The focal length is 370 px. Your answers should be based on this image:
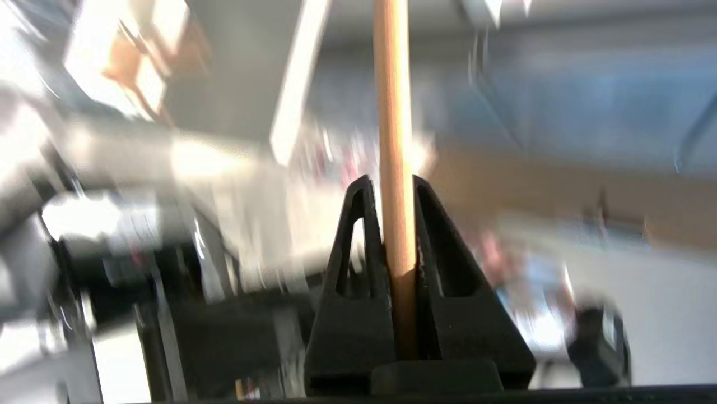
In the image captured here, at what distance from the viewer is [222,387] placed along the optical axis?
0.509 metres

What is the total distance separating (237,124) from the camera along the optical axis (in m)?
0.437

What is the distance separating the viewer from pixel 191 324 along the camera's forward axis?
50.5 centimetres

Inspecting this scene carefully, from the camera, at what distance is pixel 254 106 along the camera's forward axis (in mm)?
422

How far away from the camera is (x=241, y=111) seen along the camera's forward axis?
1.428 feet

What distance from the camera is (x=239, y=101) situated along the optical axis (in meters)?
0.439
